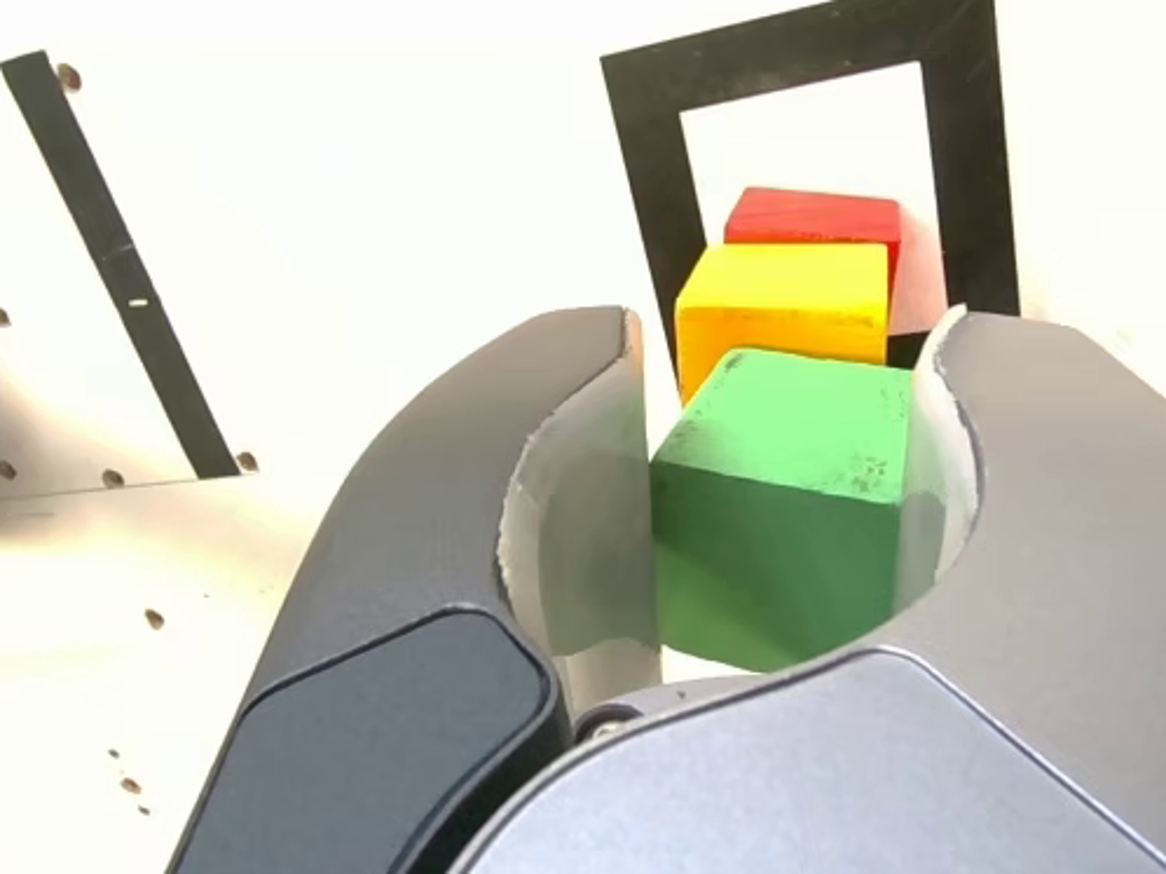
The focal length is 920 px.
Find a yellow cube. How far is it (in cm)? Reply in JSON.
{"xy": [813, 301], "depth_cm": 17.7}
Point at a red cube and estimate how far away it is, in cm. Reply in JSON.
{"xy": [771, 214], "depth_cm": 22.0}
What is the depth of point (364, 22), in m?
0.25
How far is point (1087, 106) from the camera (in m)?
0.22
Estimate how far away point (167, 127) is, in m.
0.28
